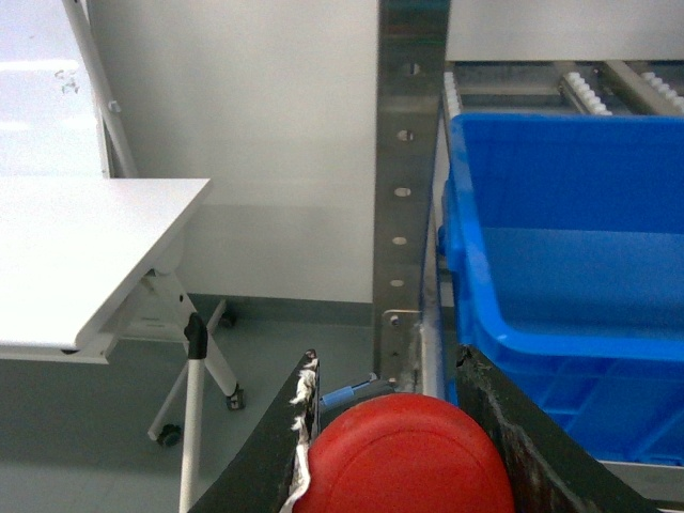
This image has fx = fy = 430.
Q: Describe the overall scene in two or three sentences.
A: A gripper with dark fingers is at the bottom of the view, with a rounded red object between them. Behind it are a white table on the left and an open blue plastic bin by a metal rack on the right. The floor is grey and the wall is pale.
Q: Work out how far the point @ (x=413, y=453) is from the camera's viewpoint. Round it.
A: 3 in
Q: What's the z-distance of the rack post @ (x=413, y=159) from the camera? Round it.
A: 14 in
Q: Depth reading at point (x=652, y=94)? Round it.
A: 35 in
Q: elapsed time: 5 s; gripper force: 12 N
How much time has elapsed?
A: 5 s
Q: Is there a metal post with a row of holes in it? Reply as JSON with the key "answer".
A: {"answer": "yes"}
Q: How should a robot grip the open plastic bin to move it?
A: Firmly by its rim, keeping it level.
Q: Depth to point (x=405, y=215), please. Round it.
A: 16 in
